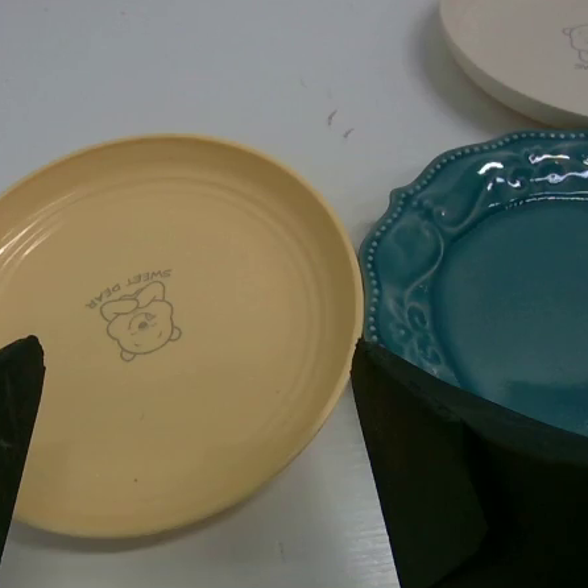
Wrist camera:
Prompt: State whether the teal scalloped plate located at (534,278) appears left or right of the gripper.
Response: right

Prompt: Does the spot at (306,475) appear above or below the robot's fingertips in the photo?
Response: below

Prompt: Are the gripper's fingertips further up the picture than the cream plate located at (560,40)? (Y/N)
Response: N

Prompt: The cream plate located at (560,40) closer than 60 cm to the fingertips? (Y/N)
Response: Y

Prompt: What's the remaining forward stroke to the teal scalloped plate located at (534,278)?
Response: 7.1 cm

